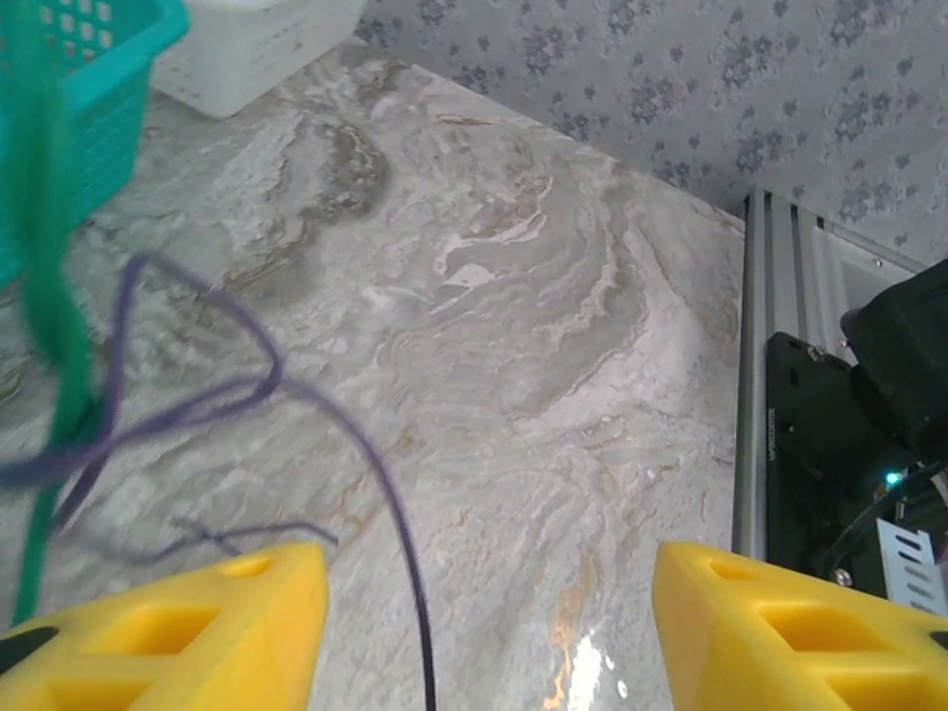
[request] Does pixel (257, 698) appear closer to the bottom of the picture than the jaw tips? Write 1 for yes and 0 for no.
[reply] 1
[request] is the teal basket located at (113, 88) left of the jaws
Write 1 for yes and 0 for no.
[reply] 1
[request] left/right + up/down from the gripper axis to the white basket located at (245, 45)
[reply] left: 15.0 centimetres, up: 9.2 centimetres
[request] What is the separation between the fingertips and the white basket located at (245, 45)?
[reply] 37.4 centimetres
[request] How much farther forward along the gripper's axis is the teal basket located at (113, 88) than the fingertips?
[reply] 20.5 centimetres
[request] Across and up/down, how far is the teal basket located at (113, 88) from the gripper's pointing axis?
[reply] left: 16.4 centimetres, up: 6.9 centimetres
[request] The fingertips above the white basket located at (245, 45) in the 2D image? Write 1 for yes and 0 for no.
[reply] 0
